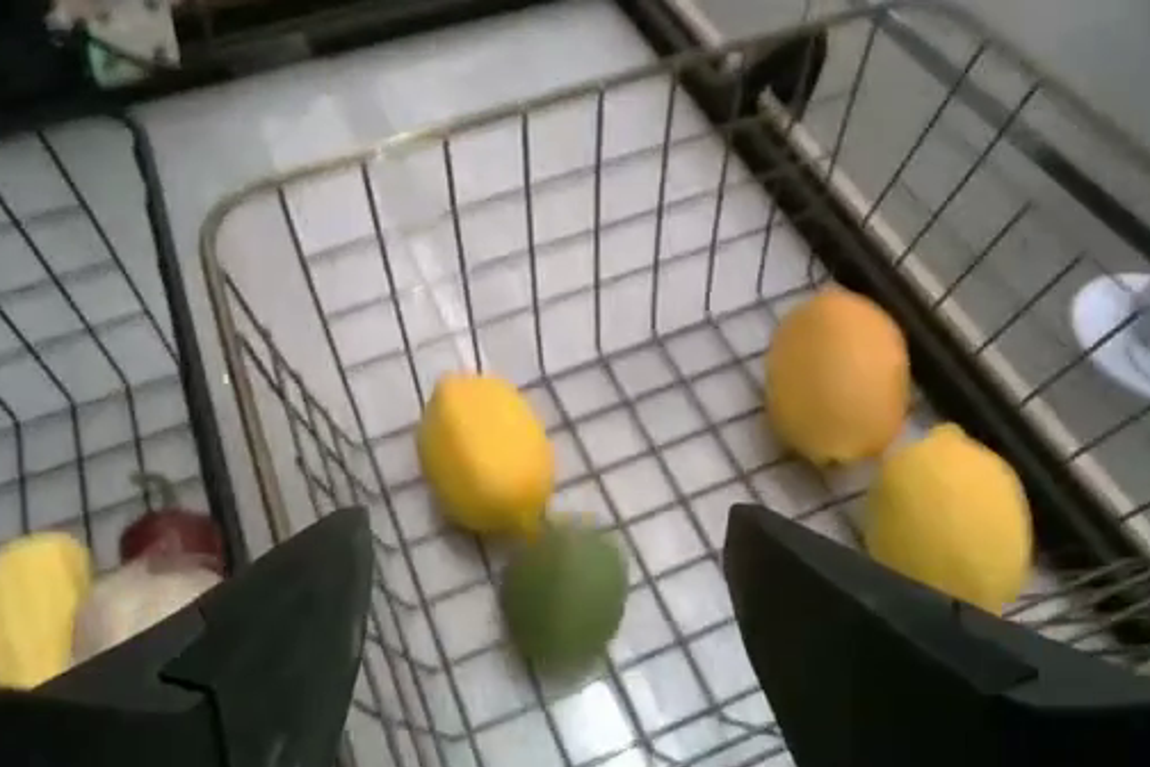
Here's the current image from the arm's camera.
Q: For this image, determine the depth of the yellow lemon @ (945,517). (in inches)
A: It's 9.9 inches away.
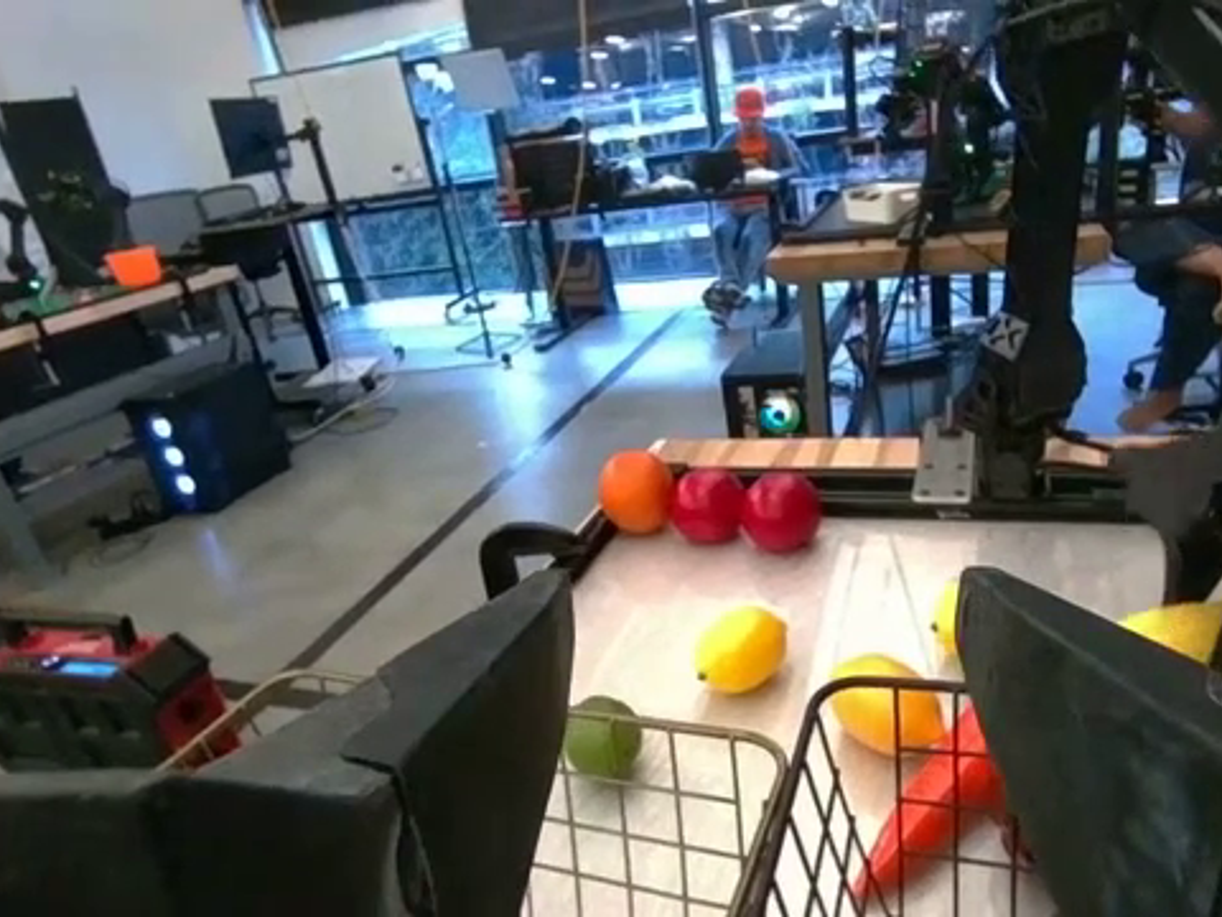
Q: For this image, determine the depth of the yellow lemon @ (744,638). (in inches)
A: It's 21.8 inches away.
